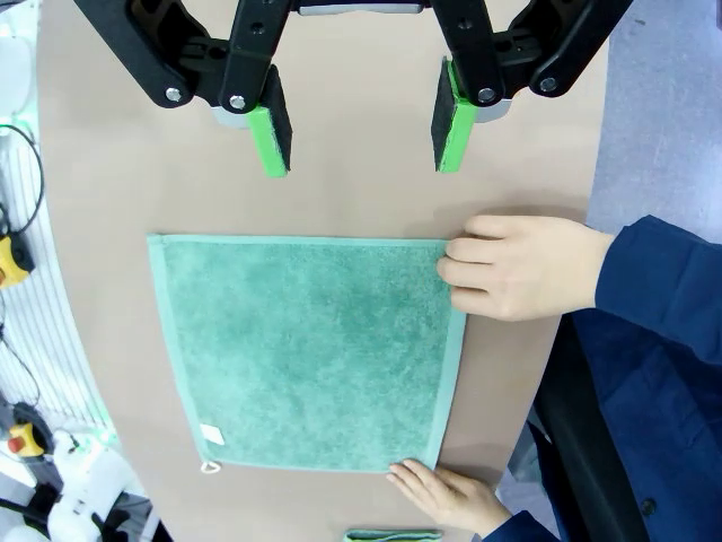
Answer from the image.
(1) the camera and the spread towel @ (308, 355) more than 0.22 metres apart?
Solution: yes
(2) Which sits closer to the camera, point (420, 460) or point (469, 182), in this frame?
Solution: point (469, 182)
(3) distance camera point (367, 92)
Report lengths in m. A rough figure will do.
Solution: 0.34
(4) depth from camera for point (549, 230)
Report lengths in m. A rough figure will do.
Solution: 0.32
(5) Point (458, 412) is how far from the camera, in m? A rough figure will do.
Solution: 0.49
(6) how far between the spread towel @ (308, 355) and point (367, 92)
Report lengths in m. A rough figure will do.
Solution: 0.28
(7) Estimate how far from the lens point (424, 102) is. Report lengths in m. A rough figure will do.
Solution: 0.34
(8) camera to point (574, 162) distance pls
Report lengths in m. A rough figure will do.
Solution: 0.36
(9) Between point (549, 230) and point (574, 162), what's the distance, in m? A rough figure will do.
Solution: 0.09
